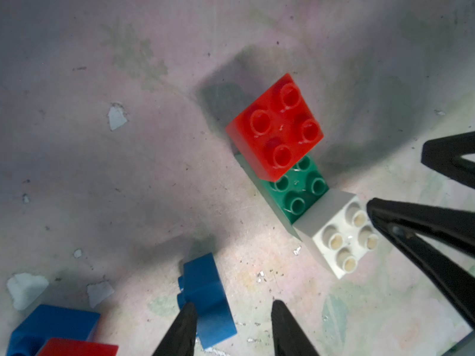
do i go right to grab the loose blue brick at [206, 299]?
a: Yes
b: No
b: No
